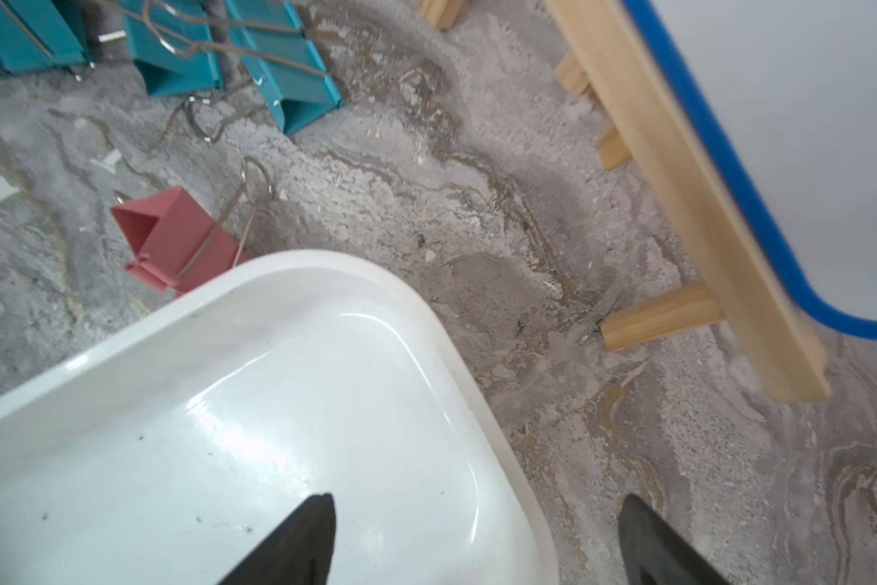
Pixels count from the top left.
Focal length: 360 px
Q: how far to the pink binder clip from the fingertips
(Unit: cm) Write numbers in words.
A: fourteen centimetres
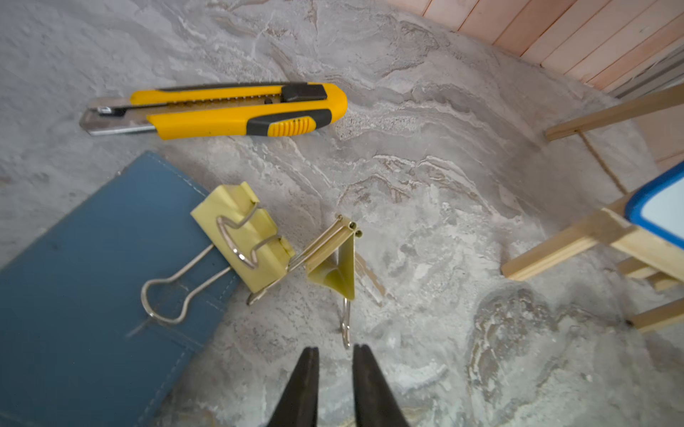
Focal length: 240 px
Q: how far to the yellow-and-black utility knife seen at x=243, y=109 from the fingertips
(Unit: cm) Write numbers in words.
A: fourteen centimetres
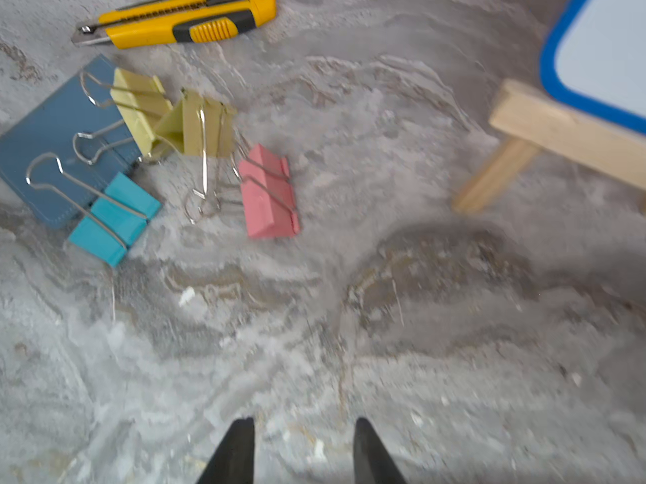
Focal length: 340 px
Q: how far to the pink clip from the fingertips
(Unit: cm) Write numbers in words.
A: fifteen centimetres
